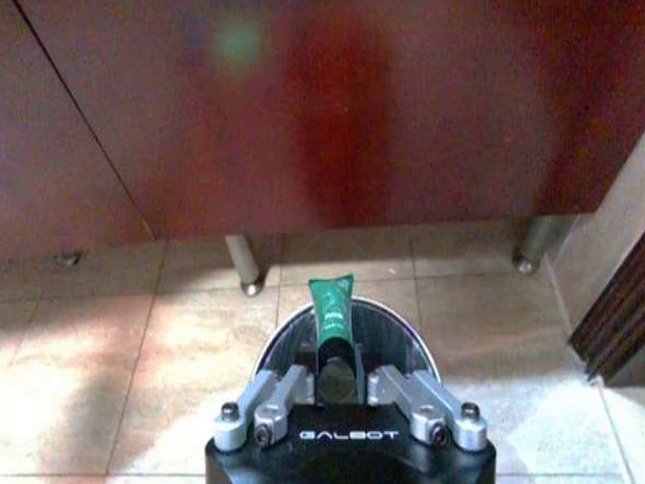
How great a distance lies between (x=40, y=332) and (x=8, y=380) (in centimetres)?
9.4

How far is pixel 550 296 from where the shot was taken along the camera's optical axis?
73.4cm

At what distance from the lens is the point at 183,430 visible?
0.70 metres

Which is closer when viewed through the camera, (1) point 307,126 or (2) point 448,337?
(1) point 307,126

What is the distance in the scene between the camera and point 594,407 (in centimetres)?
62.8

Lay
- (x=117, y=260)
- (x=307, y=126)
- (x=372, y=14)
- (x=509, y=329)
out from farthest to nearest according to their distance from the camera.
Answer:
(x=117, y=260) > (x=509, y=329) > (x=307, y=126) > (x=372, y=14)

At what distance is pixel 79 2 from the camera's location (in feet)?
1.29

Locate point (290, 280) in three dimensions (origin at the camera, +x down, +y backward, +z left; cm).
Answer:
(6.6, -82.6, 7.4)

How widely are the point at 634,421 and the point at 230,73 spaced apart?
0.77 m

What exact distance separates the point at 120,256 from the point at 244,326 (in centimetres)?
39.0

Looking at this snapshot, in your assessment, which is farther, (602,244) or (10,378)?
(10,378)

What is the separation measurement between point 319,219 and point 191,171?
214 mm

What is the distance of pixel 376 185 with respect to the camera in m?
0.56

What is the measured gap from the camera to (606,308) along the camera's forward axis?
0.56 meters

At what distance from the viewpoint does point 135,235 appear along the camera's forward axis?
0.65 metres

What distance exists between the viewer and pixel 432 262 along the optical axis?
80.4cm

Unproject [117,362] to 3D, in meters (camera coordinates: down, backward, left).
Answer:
(0.199, -0.781, 0.454)
